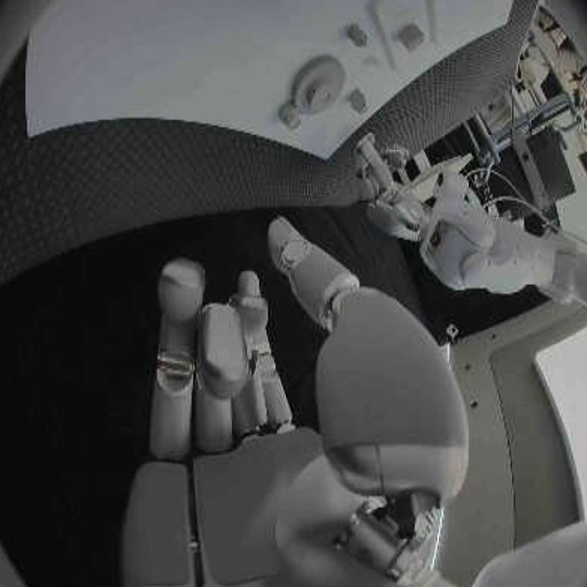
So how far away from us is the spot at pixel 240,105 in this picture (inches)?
Approx. 6.3 in
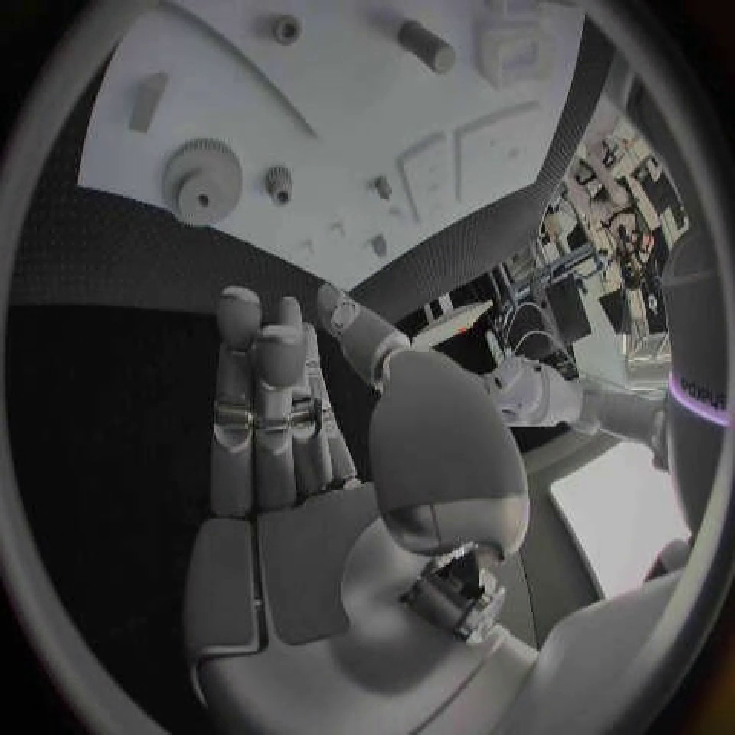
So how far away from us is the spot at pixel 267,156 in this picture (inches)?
Approx. 4.5 in
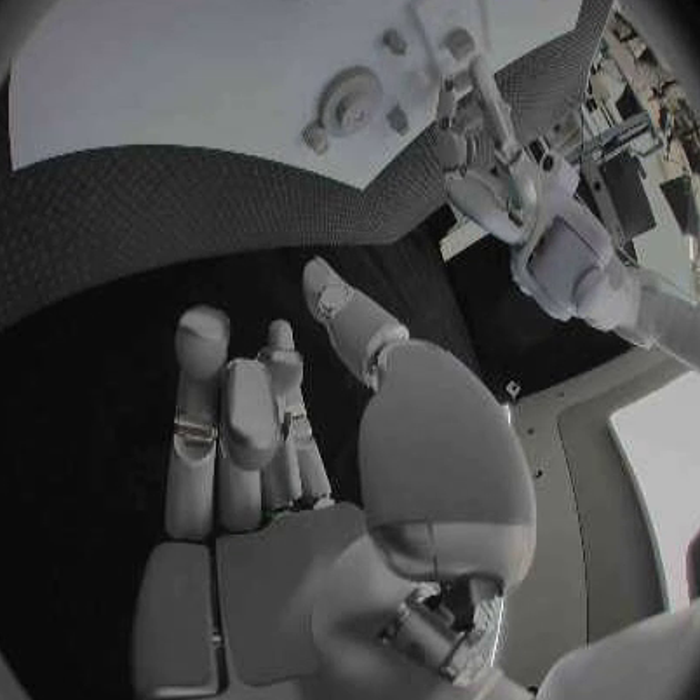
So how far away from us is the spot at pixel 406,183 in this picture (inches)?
Approx. 16.2 in
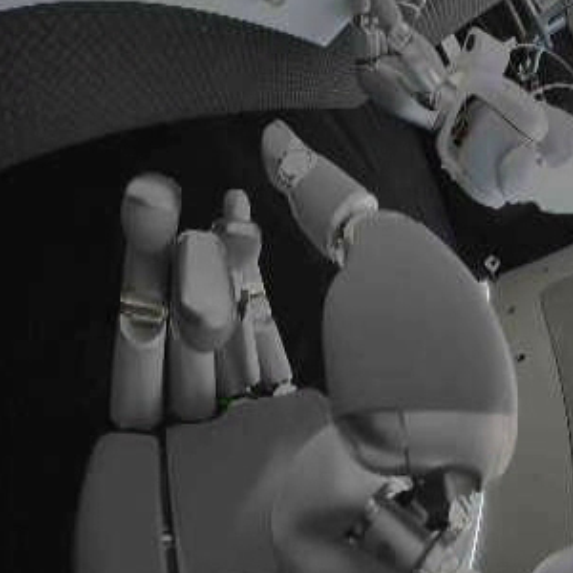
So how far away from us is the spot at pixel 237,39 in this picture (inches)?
Approx. 7.9 in
